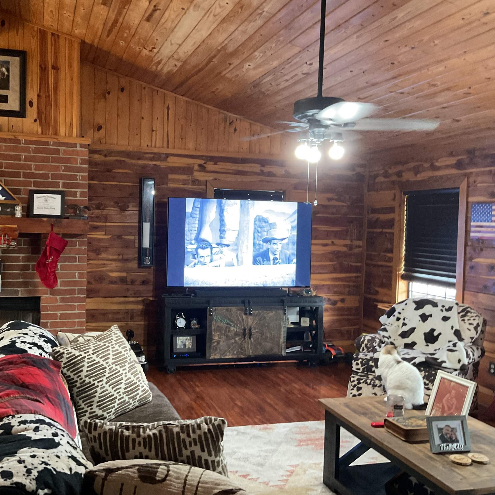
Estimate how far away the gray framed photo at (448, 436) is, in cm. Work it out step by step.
Edges: (429, 434), (469, 434)
True span ≈ 19.9 cm
Span in the image = 469 − 429 = 40 px
Focal length ≈ 560 px
Distance from the camera = focal length × true span ÷ span in the image = 560 × 19.9 ÷ 40 = 278.6 cm
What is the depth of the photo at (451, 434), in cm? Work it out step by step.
Edges: (429, 434), (469, 434)
True span ≈ 19.8 cm
Span in the image = 469 − 429 = 40 px
Distance from the camera = focal length × true span ÷ span in the image = 560 × 19.8 ÷ 40 = 277.2 cm
